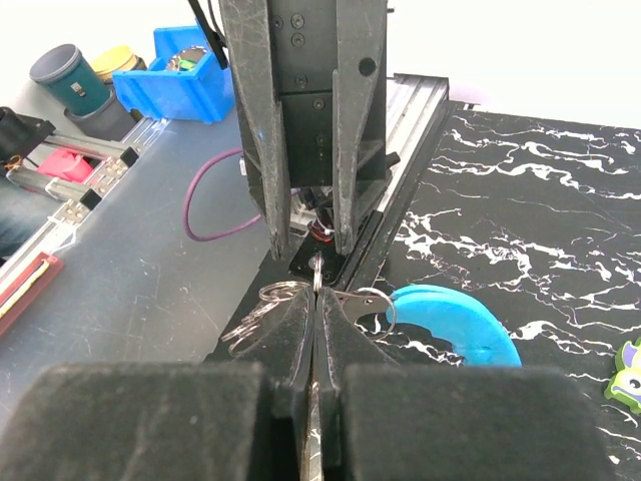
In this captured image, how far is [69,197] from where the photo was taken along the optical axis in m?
0.709

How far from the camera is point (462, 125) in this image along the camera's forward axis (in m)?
0.583

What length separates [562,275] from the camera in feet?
1.387

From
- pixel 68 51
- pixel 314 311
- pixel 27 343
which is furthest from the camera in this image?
pixel 68 51

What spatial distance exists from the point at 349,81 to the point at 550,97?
0.539 metres

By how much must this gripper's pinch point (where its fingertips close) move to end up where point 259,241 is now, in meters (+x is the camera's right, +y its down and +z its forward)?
(-0.085, -0.025, 0.409)

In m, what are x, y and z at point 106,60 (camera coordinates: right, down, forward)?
(-1.131, -0.970, 2.050)

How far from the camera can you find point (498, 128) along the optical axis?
56.2 centimetres

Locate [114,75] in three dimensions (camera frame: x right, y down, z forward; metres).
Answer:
(-0.389, -0.318, 0.733)

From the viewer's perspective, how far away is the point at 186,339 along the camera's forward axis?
49.9 centimetres

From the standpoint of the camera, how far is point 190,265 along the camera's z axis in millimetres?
568

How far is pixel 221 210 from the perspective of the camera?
613 millimetres

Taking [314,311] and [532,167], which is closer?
[314,311]

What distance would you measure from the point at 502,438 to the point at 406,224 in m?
0.492

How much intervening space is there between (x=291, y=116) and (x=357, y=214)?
0.064 m

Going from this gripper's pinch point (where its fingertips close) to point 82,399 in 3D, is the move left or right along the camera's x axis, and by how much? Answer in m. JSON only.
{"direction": "left", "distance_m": 0.018}

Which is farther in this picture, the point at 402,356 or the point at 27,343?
the point at 27,343

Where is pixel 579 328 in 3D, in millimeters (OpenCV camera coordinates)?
(259, 84, 389)

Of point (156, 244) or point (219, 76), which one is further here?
point (219, 76)

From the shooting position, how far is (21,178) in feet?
2.573

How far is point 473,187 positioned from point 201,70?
0.488 meters

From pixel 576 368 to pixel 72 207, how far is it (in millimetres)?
794

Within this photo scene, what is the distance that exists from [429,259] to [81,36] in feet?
7.635

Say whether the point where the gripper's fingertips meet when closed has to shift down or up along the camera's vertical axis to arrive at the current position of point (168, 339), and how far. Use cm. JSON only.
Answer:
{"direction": "down", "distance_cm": 10.3}

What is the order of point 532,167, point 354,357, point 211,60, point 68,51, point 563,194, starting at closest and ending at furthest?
point 354,357, point 563,194, point 532,167, point 211,60, point 68,51

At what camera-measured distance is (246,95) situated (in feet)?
0.546

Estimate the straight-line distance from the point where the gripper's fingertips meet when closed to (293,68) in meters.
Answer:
0.112
